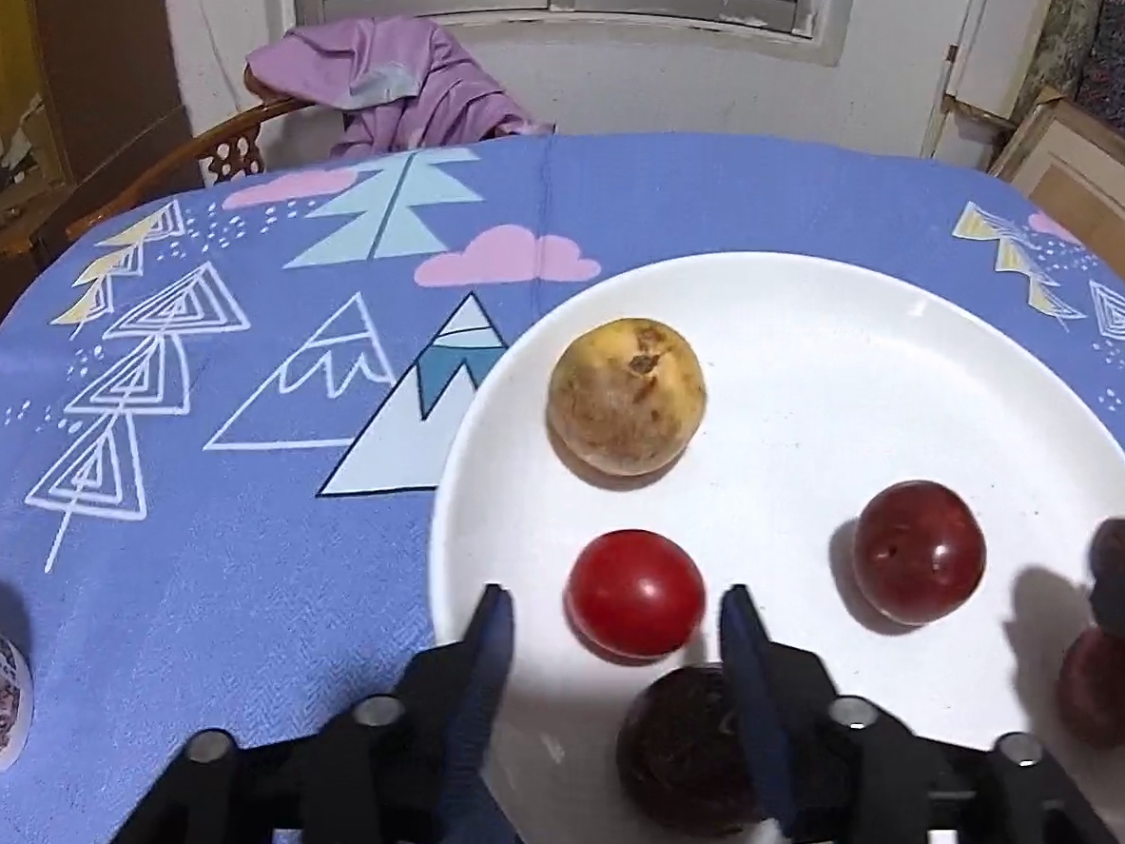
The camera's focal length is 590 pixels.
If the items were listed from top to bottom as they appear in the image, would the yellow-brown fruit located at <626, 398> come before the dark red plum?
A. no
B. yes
B
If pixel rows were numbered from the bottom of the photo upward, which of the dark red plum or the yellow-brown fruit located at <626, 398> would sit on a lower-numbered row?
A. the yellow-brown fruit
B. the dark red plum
B
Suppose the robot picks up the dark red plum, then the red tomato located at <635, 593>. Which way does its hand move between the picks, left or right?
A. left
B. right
A
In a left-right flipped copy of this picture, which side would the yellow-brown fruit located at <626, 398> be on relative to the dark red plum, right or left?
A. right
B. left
A
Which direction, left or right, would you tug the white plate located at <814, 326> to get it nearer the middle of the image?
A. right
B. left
B
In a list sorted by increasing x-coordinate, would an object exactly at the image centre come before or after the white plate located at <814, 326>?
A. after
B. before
B
